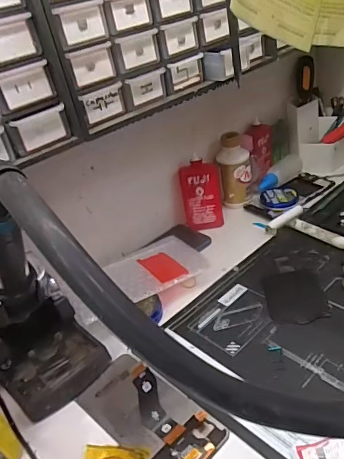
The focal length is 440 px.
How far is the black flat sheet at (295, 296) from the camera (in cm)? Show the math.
Edge pixels: (264, 295), (325, 296)
True span: about 7.5 cm
Span in the image = sqrt((325 - 264)^2 + (296 - 295)^2) = 61 px
Distance = focal length * true span / span in the image = 440 * 7.5 / 61 = 54.1 cm
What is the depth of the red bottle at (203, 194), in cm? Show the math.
Edge pixels: (195, 158), (207, 229)
True span: about 11.2 cm
Span in the image = sqrt((207 - 195)^2 + (229 - 158)^2) = 72 px
Distance = focal length * true span / span in the image = 440 * 11.2 / 72 = 68.4 cm
